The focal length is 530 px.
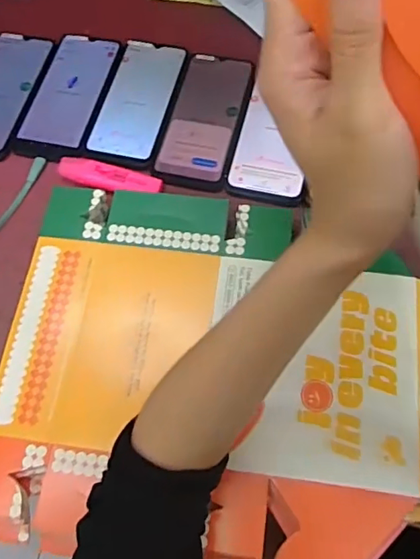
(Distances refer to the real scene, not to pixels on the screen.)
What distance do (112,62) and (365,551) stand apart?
1.734 ft

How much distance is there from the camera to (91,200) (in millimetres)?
489

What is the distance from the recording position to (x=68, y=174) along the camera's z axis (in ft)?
1.70

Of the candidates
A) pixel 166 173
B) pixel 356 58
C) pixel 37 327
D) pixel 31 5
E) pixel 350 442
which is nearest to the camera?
pixel 356 58

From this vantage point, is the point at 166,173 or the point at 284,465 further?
the point at 166,173

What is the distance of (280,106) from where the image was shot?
7.33 inches

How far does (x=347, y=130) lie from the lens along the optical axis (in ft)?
0.57

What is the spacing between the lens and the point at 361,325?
42.7 centimetres

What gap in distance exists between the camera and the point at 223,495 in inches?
15.50

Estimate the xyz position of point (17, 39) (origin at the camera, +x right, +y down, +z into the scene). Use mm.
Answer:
(-223, -278, 596)

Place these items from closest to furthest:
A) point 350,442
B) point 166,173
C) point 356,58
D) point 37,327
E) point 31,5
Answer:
point 356,58, point 350,442, point 37,327, point 166,173, point 31,5

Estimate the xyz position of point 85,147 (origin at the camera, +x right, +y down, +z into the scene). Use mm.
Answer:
(-129, -137, 537)

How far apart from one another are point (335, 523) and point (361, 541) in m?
0.02

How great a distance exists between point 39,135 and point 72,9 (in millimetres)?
184

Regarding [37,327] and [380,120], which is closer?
[380,120]

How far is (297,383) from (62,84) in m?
0.41

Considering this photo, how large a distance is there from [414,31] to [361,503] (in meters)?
0.34

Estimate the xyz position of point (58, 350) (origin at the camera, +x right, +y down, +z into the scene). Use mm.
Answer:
(-125, 59, 440)

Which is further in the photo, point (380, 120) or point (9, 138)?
point (9, 138)

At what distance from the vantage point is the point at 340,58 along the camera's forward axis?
0.17m

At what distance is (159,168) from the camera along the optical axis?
52.9 cm

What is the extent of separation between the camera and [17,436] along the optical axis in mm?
414

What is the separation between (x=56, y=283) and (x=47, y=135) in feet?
0.59
